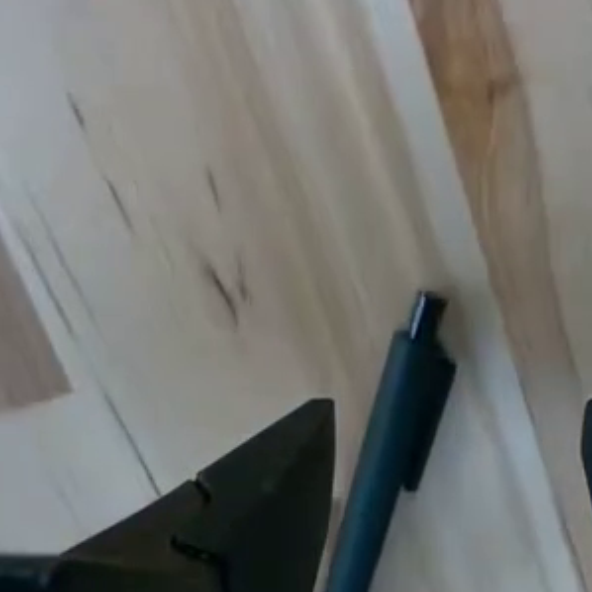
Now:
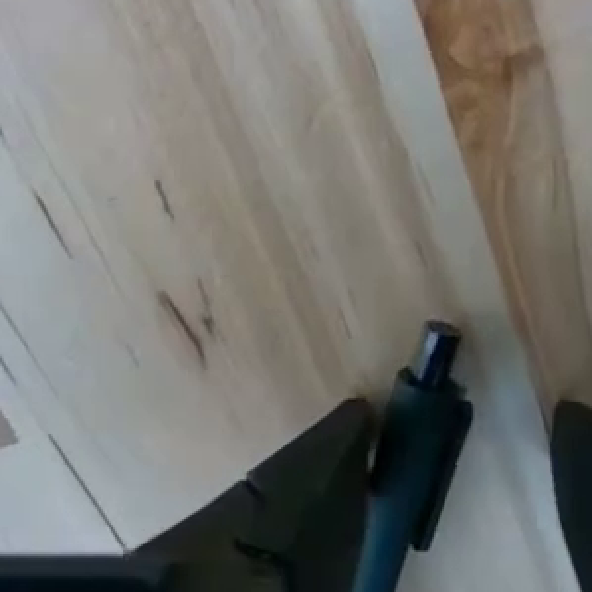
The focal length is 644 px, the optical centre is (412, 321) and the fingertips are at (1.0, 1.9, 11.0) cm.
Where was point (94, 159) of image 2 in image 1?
[157, 153]
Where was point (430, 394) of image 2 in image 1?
[420, 348]
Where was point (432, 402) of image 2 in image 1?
[421, 355]
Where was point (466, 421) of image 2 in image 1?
[450, 375]
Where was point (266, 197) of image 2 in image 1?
[296, 188]
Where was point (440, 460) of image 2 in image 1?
[427, 409]
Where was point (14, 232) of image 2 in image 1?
[87, 211]
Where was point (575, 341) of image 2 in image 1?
[545, 313]
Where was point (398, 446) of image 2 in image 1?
[391, 395]
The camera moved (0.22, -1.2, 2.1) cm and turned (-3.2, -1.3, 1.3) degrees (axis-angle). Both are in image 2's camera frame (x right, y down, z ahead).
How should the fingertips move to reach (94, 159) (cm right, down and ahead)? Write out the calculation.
Same point in image 1: (157, 153)
Lens distortion: small
With the camera's turn undone = (157, 153) rotated by (3.2, 1.3, -1.3) degrees = (166, 121)
Disparity in x = 166 − 94 = 72 px
Pixels from centre = 166 − 412 = -246 px
Depth = (focal length × move right − pixels from centre × move ahead) ÷ disparity = (644 × 0.22 − (-246) × 2.1) ÷ 72 = (141.68 − (-516.6)) ÷ 72 = 658.28 ÷ 72 = 9.1 cm
Right of the camera = (x − centre x) × depth ÷ focal length = (94 − 412) × 9.1 ÷ 644 = -4.5 cm
Down from the camera = (y − centre y) × depth ÷ focal length = (159 − 321) × 9.1 ÷ 644 = -2.3 cm
From the fingertips = (right, down, depth) − fingertips = (-4.5, -2.3, 9.1) − (1.0, 1.9, 11.0) = (-5.5, -4.2, -1.9) cm
Would the fingertips close on that exact spot? no
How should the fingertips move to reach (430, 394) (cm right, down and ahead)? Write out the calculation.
Same point in image 1: (420, 348)
Lens distortion: small
With the camera's turn undone = (420, 348) rotated by (3.2, 1.3, -1.3) degrees = (435, 312)
Disparity in y = 312 − 394 = -82 px
Pixels from centre = 312 − 321 = -9 px
Depth = (focal length × move down − pixels from centre × move ahead) ÷ disparity = (644 × (-1.2) − (-9) × 2.1) ÷ (-82) = (-772.8 − (-18.9)) ÷ (-82) = -753.9 ÷ (-82) = 9.2 cm
Right of the camera = (x − centre x) × depth ÷ focal length = (430 − 412) × 9.2 ÷ 644 = 0.3 cm
Down from the camera = (y − centre y) × depth ÷ focal length = (394 − 321) × 9.2 ÷ 644 = 1.0 cm
From the fingertips = (right, down, depth) − fingertips = (0.3, 1.0, 9.2) − (1.0, 1.9, 11.0) = (-0.7, -0.9, -1.8) cm
Would the fingertips close on that exact spot? maybe
